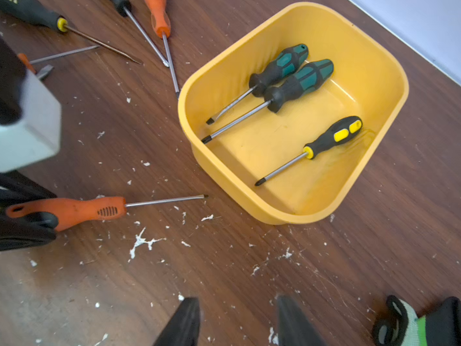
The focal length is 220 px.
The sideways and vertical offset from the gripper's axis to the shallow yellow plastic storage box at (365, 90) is 16.9 cm to the right and 6.5 cm up.
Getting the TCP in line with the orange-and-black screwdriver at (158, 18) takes 10.5 cm to the left and 14.5 cm up.
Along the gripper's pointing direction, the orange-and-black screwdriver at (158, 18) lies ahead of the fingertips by 29.3 cm.
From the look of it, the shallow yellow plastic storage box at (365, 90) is 28.4 cm from the camera.
